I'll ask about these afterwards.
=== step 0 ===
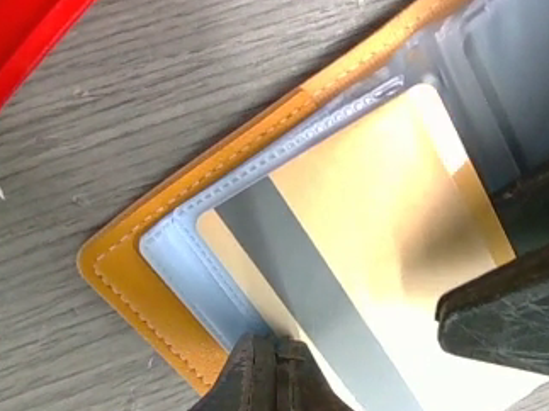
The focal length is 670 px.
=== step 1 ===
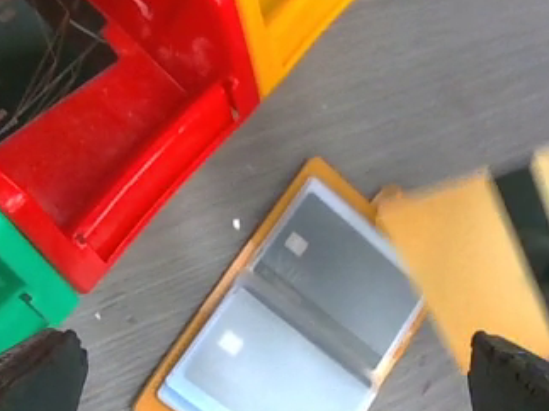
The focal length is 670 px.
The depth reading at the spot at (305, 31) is 321 mm.
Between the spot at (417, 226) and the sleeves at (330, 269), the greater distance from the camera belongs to the sleeves at (330, 269).
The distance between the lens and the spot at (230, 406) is 307 mm.
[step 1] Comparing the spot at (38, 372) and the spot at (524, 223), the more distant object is the spot at (524, 223).
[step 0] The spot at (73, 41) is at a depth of 123 mm.
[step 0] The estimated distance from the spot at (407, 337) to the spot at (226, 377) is 54 mm.
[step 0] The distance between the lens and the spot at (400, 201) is 138 mm.
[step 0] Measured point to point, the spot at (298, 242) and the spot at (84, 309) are 47 mm apart.
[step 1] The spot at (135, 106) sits 319 mm from the camera.
